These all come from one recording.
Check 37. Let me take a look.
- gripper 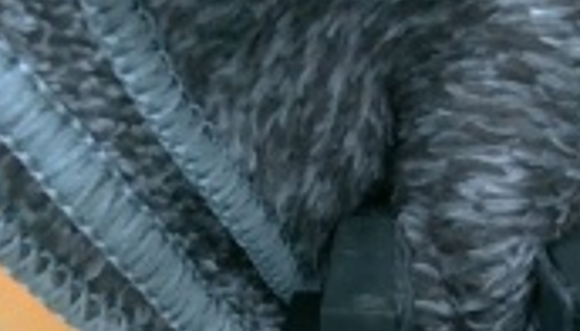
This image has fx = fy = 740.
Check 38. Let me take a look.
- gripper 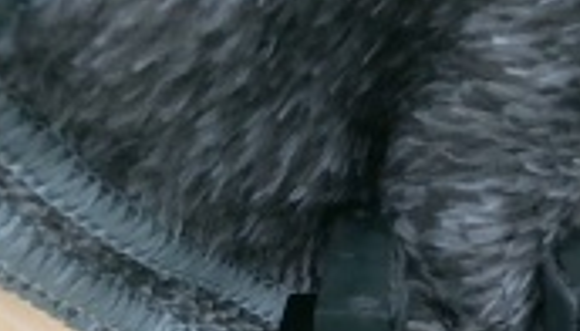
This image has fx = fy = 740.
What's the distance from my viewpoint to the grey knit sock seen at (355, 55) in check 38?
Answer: Around 8.6 cm
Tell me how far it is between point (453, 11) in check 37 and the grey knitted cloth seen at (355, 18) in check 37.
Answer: Around 1.2 cm
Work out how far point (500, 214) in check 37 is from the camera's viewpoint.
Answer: Around 8.6 cm
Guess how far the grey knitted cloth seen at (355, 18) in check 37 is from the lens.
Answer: Around 9.1 cm
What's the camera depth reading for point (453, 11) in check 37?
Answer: Around 9.1 cm
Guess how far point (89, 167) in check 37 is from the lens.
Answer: Around 8.4 cm
